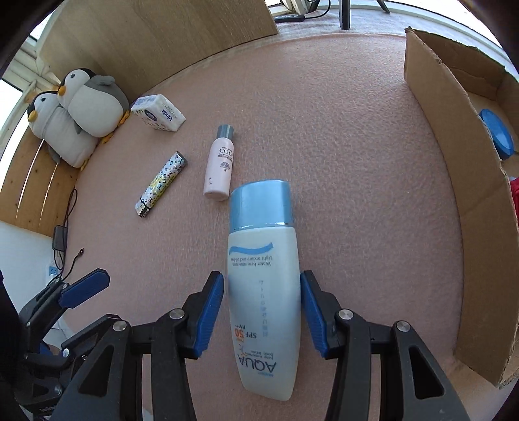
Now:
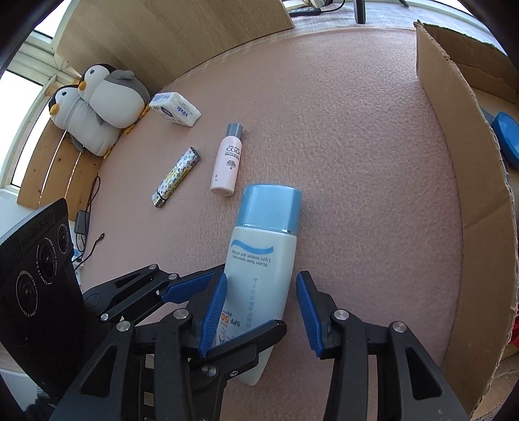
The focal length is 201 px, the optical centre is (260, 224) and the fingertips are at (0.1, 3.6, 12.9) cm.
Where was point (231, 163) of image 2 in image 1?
[225, 165]
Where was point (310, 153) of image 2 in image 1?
[308, 153]
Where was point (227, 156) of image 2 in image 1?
[220, 158]
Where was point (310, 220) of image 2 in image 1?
[314, 219]
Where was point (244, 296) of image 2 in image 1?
[254, 303]
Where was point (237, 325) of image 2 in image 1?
[254, 337]
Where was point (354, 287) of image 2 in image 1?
[366, 282]
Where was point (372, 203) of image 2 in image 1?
[374, 199]
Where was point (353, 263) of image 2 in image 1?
[362, 259]
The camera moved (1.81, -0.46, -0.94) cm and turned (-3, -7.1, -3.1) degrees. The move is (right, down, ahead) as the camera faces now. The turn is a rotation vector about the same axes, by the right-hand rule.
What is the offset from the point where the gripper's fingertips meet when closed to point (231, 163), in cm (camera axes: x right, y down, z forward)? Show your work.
Match in image 1: (225, 165)
Lens distortion: small
Without the rotation = (225, 165) rotated by (3, 7.1, 3.1) degrees = (253, 153)
Shift in x = 253 - 231 = 22 px
Pixels from centre = 253 - 260 = -7 px
Depth = (focal length * move right - pixels from centre * move ahead) / shift = (201 * 1.81 - (-7) * (-0.94)) / 22 = (363.81 - 6.58) / 22 = 357.23 / 22 = 16.2 cm
Right of the camera: about -2.5 cm
Down from the camera: about -5.1 cm
Offset = (right, down, depth) - fingertips = (-2.5, -5.1, 16.2) - (0.1, 3.6, 12.9) = (-2.6, -8.7, 3.3) cm
Between the fingers? no
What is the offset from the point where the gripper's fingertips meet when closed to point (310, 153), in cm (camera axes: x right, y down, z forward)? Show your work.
Match in image 1: (308, 153)
Lens distortion: small
Without the rotation = (308, 153) rotated by (3, 7.1, 3.1) degrees = (341, 141)
Shift in x = 341 - 310 = 31 px
Pixels from centre = 341 - 260 = 81 px
Depth = (focal length * move right - pixels from centre * move ahead) / shift = (201 * 1.81 - 81 * (-0.94)) / 31 = (363.81 - (-76.14)) / 31 = 439.95 / 31 = 14.2 cm
Right of the camera: about 3.8 cm
Down from the camera: about -5.4 cm
Offset = (right, down, depth) - fingertips = (3.8, -5.4, 14.2) - (0.1, 3.6, 12.9) = (3.7, -9.0, 1.3) cm
Between the fingers? no
